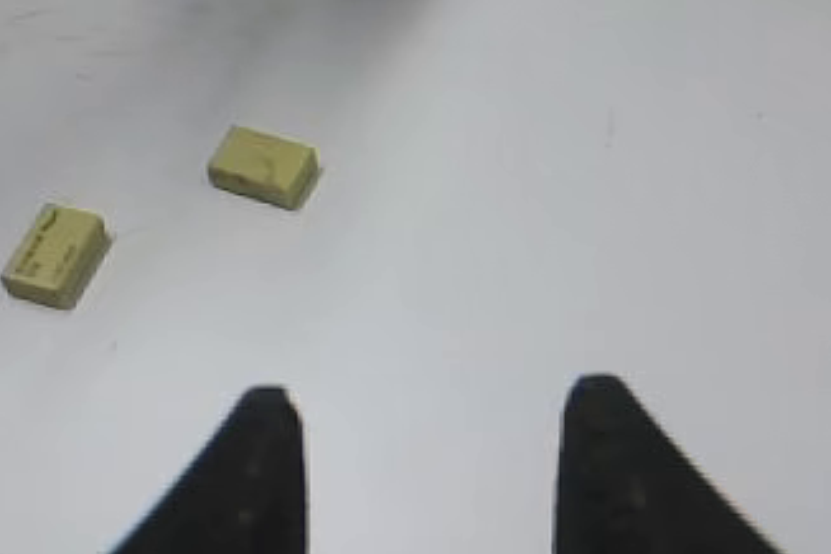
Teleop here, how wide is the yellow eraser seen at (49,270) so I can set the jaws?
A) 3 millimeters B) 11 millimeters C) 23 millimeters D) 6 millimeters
C
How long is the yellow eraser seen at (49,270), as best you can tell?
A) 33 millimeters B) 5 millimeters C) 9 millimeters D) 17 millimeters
A
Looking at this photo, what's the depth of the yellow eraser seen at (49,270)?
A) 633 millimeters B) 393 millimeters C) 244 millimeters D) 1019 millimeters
B
